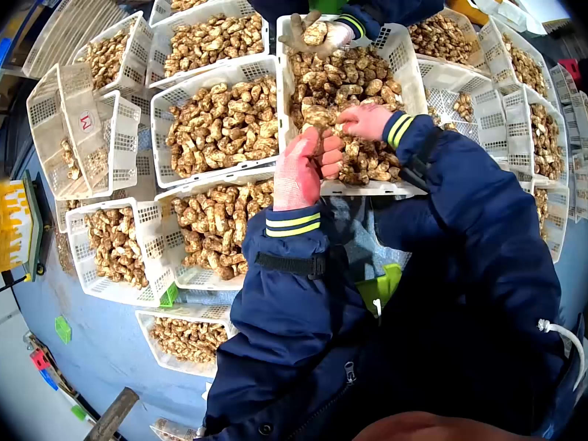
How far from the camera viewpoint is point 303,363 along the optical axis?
26.6 cm

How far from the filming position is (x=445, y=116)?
2.268ft

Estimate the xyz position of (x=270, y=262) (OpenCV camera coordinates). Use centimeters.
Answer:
(-2.9, 5.3, 28.3)

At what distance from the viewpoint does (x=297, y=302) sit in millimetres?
264

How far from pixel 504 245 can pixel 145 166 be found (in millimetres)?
1071

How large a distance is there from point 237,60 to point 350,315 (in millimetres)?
765

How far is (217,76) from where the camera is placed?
61.4 centimetres

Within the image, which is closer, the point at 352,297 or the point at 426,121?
the point at 426,121

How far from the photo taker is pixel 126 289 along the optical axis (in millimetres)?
600

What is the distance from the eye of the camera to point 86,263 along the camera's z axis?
608 mm

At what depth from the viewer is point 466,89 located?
25.03 inches

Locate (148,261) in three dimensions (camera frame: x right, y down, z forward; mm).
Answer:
(-423, 121, 553)

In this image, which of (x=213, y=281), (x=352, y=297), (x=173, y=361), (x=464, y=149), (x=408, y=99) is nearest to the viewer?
(x=464, y=149)

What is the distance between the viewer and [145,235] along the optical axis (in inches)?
22.15

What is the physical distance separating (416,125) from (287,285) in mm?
298

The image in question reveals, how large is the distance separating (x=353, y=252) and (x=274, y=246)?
0.61 m

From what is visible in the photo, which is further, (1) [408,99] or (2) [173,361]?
(2) [173,361]

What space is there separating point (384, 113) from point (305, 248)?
10.37 inches

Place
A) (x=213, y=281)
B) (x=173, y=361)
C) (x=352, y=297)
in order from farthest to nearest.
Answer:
(x=173, y=361), (x=213, y=281), (x=352, y=297)

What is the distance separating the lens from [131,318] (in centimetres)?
92.9

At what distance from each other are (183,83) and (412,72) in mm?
683

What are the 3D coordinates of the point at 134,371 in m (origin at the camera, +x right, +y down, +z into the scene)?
(-1.079, 1.033, 0.986)
